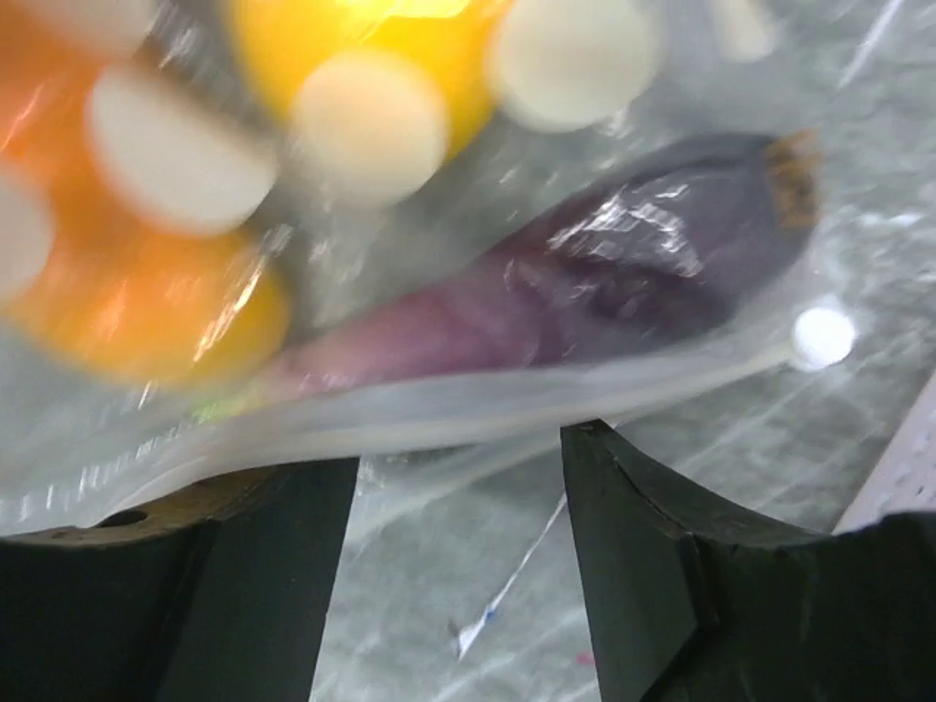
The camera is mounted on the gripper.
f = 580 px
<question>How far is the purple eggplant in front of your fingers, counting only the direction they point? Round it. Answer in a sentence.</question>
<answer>To be level with the purple eggplant, the gripper must still advance 4 cm.</answer>
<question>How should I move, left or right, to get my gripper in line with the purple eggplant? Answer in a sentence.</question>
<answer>In the photo, the purple eggplant is found to the right of the gripper.</answer>
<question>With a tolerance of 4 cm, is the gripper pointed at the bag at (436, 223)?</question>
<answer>Yes.</answer>
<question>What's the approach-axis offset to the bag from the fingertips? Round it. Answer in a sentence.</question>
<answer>In the pointing direction, the distance still to close between the jaws and the bag is 6 cm.</answer>
